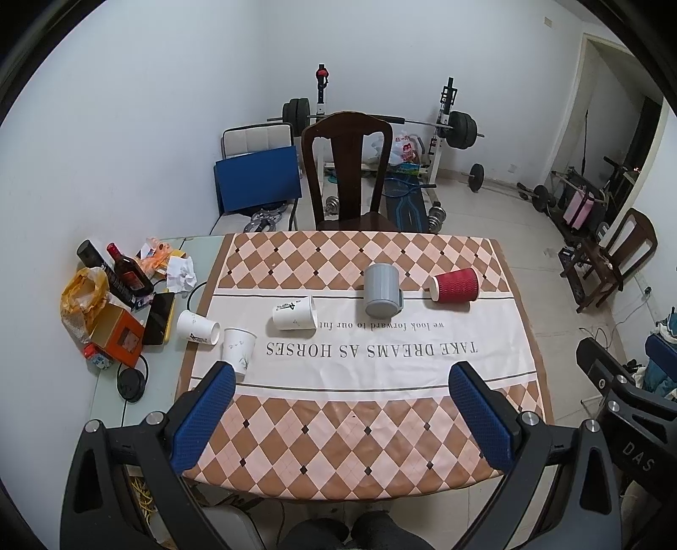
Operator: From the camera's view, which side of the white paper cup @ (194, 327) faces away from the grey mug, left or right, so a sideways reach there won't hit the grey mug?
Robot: left
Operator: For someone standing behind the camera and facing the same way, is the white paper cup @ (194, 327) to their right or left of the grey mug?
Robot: left
